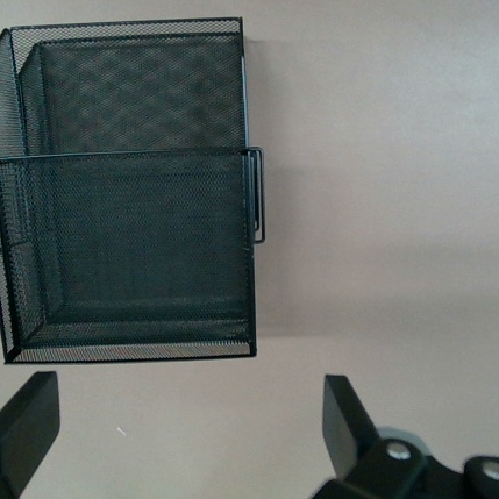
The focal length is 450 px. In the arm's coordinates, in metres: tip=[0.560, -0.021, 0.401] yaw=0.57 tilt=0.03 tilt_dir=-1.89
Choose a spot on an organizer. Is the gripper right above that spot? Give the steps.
Organizer: at (122, 179)
Where the gripper would land: (220, 227)
Gap right in the image ≈ -0.119 m
Gap up in the image ≈ 0.059 m
Image right, in the arm's axes = (cos(yaw), sin(yaw)) = (cos(0.57), sin(0.57)) = (0.842, 0.540)
Image up, in the arm's axes = (-sin(yaw), cos(yaw)) = (-0.540, 0.842)
Move = gap right · image right + gap up · image up = -0.119 · (0.842, 0.540) + 0.059 · (-0.540, 0.842) = (-0.132, -0.015) m
New position = tip + move = (0.560, -0.021) + (-0.132, -0.015) = (0.428, -0.036) m
Length of the move = √((-0.132)² + (-0.015)²) = 0.133 m
Lined up (within 0.02 m)? 0.133 ≥ 0.02, so no
